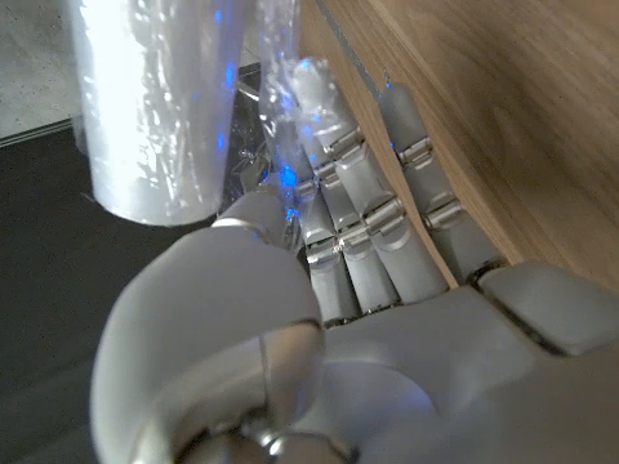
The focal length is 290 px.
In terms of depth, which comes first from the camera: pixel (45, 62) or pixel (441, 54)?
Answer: Pixel (441, 54).
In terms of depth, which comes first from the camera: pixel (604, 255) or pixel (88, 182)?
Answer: Pixel (604, 255).
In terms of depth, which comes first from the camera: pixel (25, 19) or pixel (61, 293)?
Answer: Pixel (61, 293).
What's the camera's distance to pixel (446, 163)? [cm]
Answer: 25.4 cm.
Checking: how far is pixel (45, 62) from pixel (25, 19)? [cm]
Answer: 8.7 cm.
